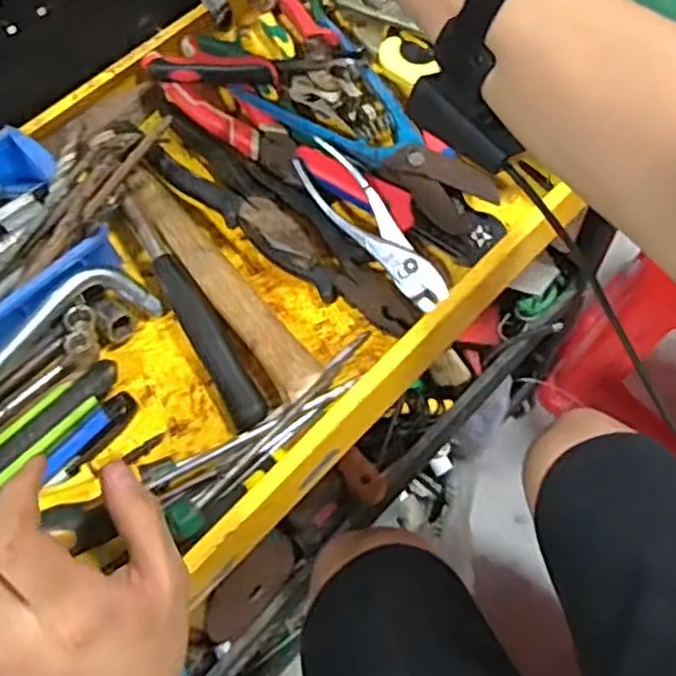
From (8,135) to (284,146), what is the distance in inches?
8.16

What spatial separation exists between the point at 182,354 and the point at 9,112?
9.26 inches

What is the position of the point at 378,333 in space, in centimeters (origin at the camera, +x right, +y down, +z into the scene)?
(2.8, -0.6, 49.4)

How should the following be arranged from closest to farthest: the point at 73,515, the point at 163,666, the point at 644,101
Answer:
the point at 644,101 → the point at 163,666 → the point at 73,515

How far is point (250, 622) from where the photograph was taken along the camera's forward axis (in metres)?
0.705

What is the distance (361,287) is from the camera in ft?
1.622

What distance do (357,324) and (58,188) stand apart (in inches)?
9.00

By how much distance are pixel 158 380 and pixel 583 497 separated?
0.369 meters

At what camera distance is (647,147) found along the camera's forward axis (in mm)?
266

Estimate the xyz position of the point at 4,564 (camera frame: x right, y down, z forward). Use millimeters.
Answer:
(-132, 87, 306)

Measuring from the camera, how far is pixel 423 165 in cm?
50.5

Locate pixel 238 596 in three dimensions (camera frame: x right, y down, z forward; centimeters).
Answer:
(-8.9, 22.7, 69.5)

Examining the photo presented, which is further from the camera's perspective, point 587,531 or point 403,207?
point 587,531

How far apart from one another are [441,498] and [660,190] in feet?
2.662

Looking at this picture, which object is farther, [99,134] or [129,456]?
[99,134]

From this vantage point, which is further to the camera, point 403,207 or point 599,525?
point 599,525

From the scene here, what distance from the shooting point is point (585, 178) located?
30.2 cm

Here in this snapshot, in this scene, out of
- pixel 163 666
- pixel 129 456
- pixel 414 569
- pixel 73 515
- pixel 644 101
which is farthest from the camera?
pixel 414 569

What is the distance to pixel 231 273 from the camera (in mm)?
496

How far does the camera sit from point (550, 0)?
0.288 meters

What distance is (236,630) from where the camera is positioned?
0.698m

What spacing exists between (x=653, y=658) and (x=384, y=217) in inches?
14.84

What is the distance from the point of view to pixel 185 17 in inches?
22.35
